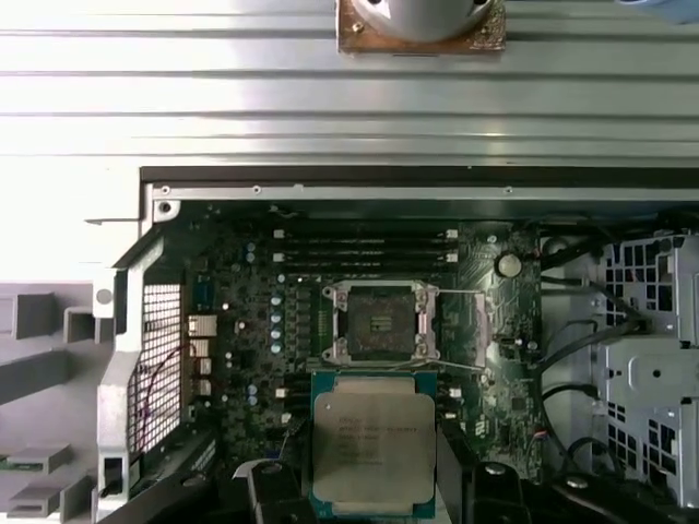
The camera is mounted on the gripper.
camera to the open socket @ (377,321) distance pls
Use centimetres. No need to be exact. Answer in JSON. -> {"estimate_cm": 38}
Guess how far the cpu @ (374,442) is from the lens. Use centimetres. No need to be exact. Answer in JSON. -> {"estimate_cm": 15}
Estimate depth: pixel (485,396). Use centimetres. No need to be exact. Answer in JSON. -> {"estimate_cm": 38}
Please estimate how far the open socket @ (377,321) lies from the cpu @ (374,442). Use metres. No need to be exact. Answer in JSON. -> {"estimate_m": 0.23}
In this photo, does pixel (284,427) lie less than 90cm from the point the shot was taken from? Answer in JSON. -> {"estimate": true}
